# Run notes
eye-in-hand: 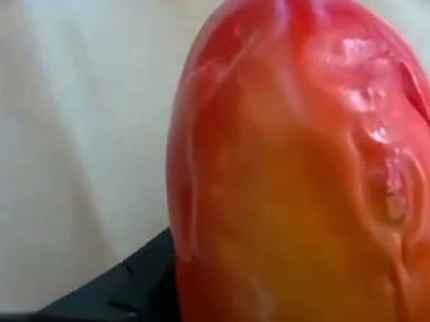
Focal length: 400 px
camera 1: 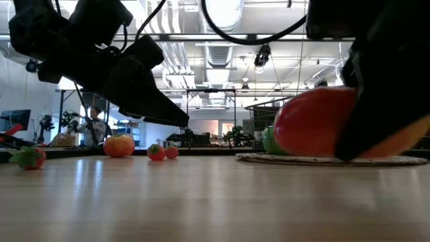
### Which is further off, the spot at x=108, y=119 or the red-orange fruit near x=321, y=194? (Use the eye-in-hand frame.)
The spot at x=108, y=119

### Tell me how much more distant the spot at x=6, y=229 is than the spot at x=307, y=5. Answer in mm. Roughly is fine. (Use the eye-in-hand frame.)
About 64 millimeters

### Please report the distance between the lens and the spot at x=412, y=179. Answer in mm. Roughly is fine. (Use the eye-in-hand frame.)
About 60 millimeters

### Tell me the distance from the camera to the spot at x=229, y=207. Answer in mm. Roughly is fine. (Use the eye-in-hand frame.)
About 64 millimeters

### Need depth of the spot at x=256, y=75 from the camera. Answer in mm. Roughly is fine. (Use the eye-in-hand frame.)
About 67 millimeters

